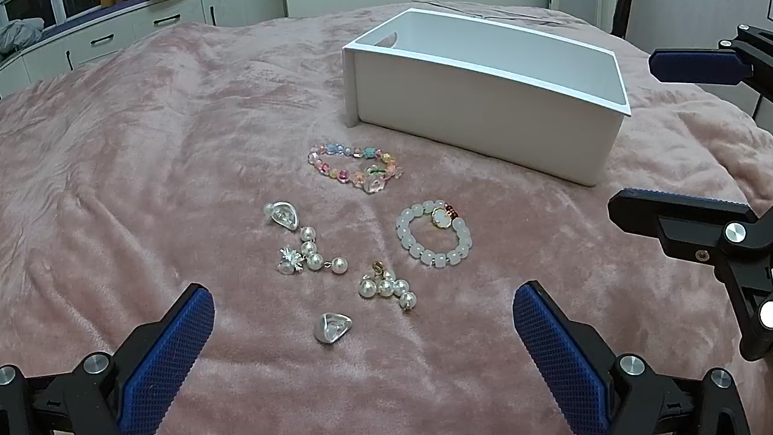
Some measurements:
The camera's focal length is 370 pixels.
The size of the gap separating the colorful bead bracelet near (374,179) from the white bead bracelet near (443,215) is 0.037 m.
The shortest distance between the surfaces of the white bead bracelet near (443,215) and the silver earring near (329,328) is 0.077 m.
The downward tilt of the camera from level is 44°.
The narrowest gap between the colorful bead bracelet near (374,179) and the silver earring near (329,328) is 0.134 m.
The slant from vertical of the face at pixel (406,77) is 11°.
